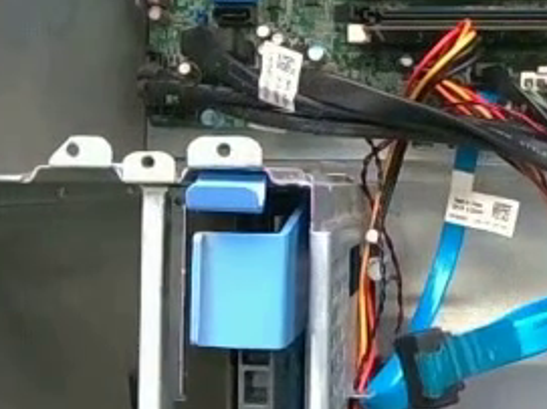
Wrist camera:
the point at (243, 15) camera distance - 317 mm
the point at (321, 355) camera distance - 191 mm
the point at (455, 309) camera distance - 324 mm
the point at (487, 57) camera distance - 298 mm
